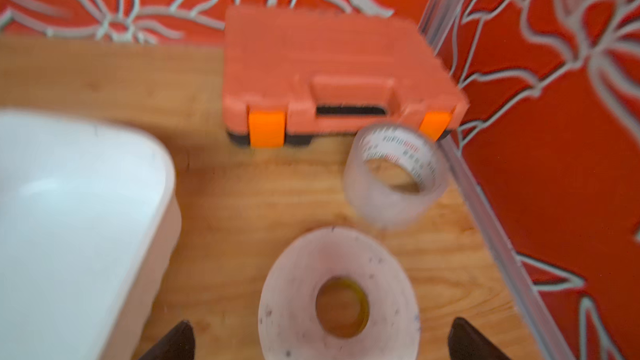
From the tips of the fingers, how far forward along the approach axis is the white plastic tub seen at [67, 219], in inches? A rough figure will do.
Roughly 4 in
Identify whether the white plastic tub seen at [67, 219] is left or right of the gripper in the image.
Left
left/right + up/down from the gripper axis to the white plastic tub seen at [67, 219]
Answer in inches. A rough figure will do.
Left by 8 in; down by 1 in
